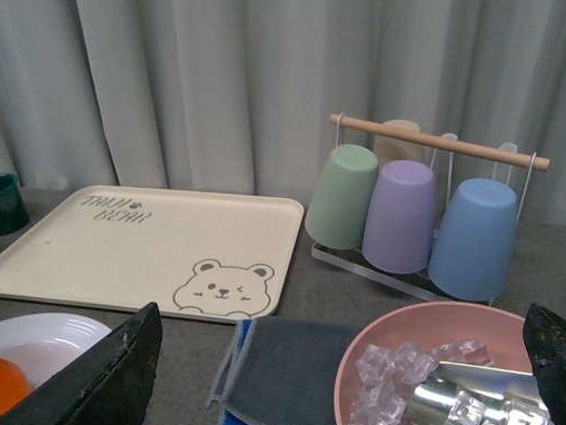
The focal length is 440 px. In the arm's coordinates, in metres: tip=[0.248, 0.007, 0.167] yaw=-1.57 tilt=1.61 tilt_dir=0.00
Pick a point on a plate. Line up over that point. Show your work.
Plate: pixel (41, 343)
Going straight down, the gripper lands: below the picture
Error right in the picture ≈ -0.275 m
Error up in the picture ≈ 0.254 m
Picture right, in the arm's axes = (cos(yaw), sin(yaw)) = (cos(-1.57), sin(-1.57)) = (0.001, -1.000)
Picture up, in the arm's axes = (-sin(yaw), cos(yaw)) = (1.000, 0.001)
Move = error right × picture right + error up × picture up = -0.275 × (0.001, -1.000) + 0.254 × (1.000, 0.001) = (0.254, 0.275) m
New position = tip + move = (0.248, 0.007) + (0.254, 0.275) = (0.502, 0.282) m
Length of the move = √(0.254² + 0.275²) = 0.374 m
Lined up already (within 0.02 m)? 0.374 ≥ 0.02, so no
